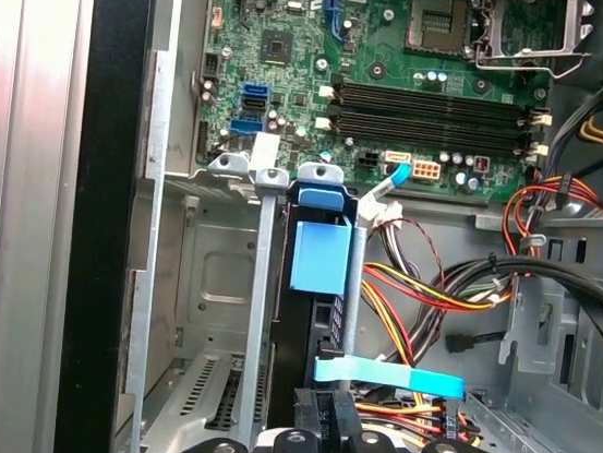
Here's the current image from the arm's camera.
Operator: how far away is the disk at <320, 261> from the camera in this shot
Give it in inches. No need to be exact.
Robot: Approximately 6in.
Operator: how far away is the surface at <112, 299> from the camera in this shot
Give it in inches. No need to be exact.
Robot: Approximately 6in.
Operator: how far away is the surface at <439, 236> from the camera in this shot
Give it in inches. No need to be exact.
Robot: Approximately 13in.
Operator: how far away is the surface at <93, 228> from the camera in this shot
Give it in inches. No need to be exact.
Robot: Approximately 6in.
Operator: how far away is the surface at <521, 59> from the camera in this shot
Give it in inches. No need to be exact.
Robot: Approximately 12in.
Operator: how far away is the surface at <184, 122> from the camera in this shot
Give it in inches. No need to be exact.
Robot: Approximately 11in.
